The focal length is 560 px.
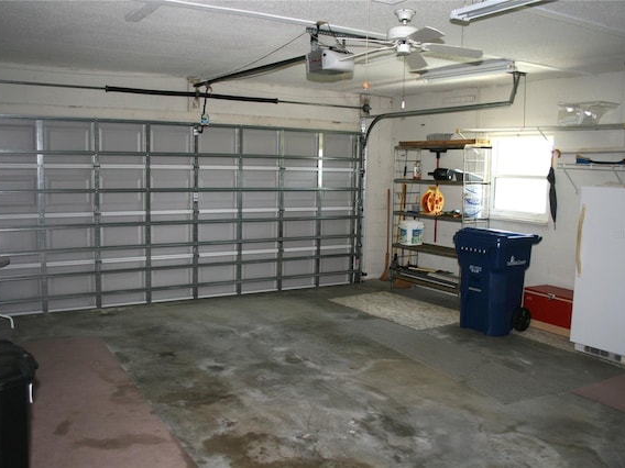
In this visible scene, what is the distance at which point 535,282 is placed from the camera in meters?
6.94

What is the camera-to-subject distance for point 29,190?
6.32m

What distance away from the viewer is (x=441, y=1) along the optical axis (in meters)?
3.76

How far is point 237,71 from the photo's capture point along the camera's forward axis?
6597 mm

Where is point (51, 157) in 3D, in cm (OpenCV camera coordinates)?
(-303, -89, 645)

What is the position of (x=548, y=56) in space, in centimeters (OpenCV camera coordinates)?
(226, -170, 543)

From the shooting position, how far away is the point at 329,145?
27.5ft

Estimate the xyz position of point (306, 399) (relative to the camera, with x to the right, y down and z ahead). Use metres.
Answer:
(-0.05, 1.26, 4.29)

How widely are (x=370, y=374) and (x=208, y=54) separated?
350cm

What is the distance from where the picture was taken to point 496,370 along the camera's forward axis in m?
5.01

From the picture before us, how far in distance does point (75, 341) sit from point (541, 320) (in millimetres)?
4939

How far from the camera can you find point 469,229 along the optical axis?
634 centimetres

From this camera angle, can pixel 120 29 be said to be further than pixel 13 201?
No

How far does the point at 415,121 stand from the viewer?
8.63 m

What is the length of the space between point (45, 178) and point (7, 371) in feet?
16.6

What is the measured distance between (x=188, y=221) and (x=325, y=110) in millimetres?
2639

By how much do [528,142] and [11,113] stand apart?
6.10 metres

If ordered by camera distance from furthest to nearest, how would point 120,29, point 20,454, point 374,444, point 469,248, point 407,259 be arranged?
point 407,259 > point 469,248 > point 120,29 > point 374,444 > point 20,454

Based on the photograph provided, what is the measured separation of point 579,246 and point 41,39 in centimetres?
536

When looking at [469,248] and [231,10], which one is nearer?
[231,10]

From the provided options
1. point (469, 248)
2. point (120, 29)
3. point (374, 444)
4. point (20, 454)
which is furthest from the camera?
point (469, 248)

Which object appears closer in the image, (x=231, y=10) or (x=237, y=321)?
(x=231, y=10)

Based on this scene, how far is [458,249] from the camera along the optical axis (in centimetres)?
636
